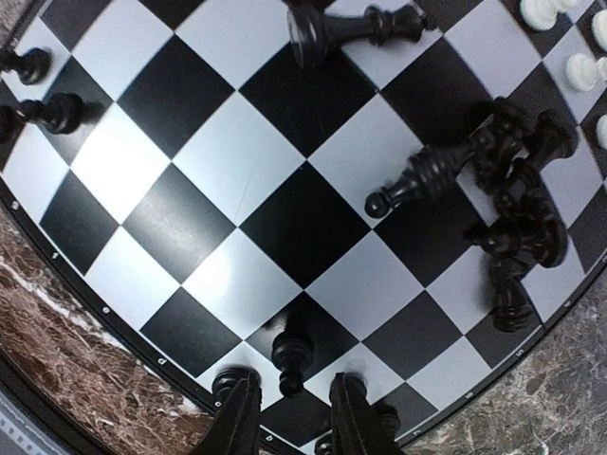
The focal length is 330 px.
(1) From the wrist camera, does the small black pawn at [32, 66] show up left or right of the gripper?
A) right
B) left
Solution: B) left
(2) Should the end effector go left or right so it's aligned with the white chessmen at [541, 13]?
A) right
B) left
Solution: A) right
(3) Determine the axial distance between the fingertips and the white chessmen at [541, 13].
A) 4.2 centimeters
B) 2.8 centimeters
Solution: A) 4.2 centimeters
(4) From the tips of the fingers, how far forward along the approach axis is the small black pawn at [32, 66]?
A) 26.8 centimeters
B) 4.3 centimeters
C) 14.5 centimeters
D) 7.9 centimeters
Solution: B) 4.3 centimeters
